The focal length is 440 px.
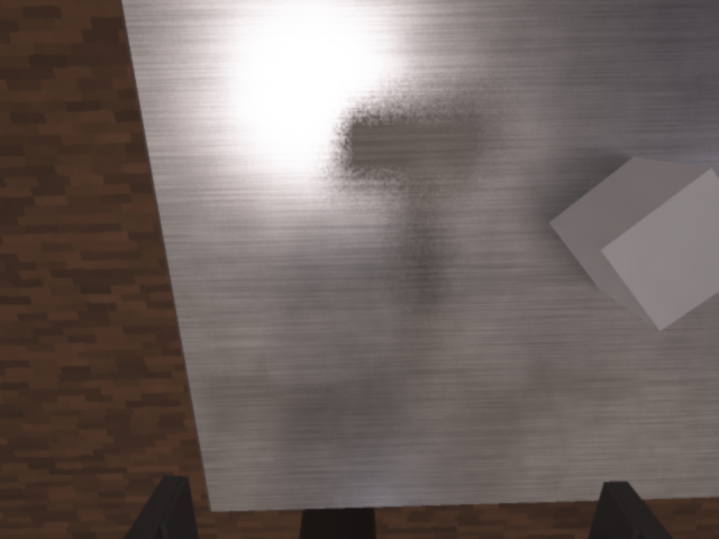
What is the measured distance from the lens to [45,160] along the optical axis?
107.3 cm

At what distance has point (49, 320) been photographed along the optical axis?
121.5cm

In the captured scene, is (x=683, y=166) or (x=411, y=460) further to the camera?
(x=411, y=460)

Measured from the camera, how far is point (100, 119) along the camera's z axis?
1.044 meters

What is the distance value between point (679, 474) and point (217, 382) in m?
0.239

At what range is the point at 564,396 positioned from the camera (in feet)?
0.684

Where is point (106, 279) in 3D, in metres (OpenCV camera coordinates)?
(-0.684, 0.026, 1.177)

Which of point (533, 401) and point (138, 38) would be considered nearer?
point (138, 38)

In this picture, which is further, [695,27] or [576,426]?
[576,426]

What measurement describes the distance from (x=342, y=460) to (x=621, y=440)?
0.460 ft

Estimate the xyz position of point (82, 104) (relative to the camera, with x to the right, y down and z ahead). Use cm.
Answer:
(-65.6, -39.0, 103.3)

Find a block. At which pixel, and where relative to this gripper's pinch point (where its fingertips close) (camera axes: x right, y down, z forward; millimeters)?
[649, 237], offset (85, -77, 22)

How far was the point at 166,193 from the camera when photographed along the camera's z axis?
6.86 inches

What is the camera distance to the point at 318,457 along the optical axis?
0.717ft

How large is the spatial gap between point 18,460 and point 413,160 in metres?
1.748

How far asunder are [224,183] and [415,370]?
0.117m

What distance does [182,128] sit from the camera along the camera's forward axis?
0.166m

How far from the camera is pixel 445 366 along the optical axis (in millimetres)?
202
